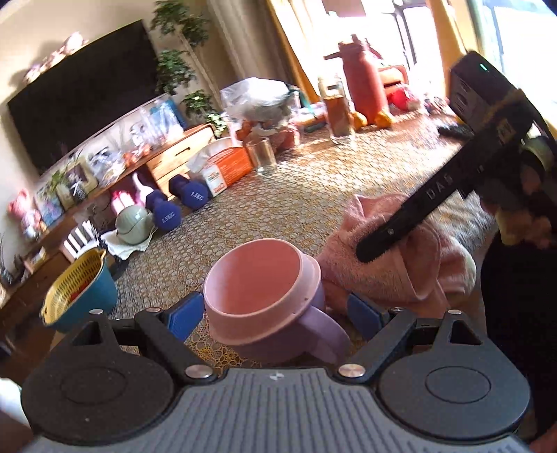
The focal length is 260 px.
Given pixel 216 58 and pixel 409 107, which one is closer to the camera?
pixel 409 107

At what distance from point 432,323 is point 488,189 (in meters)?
0.14

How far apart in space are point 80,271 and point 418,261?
0.56 meters

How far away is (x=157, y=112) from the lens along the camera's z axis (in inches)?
59.98

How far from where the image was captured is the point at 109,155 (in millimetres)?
1389

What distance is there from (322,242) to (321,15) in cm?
186.4

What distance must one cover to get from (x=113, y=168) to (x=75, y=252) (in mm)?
663

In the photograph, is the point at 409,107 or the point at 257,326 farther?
the point at 409,107

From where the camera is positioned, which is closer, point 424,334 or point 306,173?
point 424,334

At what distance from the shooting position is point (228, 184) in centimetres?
58.8

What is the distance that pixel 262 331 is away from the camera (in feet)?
0.46

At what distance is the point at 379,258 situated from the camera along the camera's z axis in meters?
0.19

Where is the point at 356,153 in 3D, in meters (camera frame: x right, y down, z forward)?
(0.172, -0.169, 0.524)

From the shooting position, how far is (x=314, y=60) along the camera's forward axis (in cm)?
146.9

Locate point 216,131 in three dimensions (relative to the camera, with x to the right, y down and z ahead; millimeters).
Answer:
(-408, -691, 1679)

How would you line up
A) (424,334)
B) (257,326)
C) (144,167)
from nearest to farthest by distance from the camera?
(424,334)
(257,326)
(144,167)

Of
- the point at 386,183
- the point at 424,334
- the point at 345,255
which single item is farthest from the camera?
the point at 386,183

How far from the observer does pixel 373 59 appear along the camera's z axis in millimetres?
546

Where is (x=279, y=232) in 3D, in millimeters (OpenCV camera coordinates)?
(5, 0, 397)

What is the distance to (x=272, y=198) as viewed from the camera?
1.594 feet

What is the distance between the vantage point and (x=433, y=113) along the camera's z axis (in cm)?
59.5

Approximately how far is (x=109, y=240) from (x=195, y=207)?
0.700 ft

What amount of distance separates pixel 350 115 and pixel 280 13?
1.32 meters
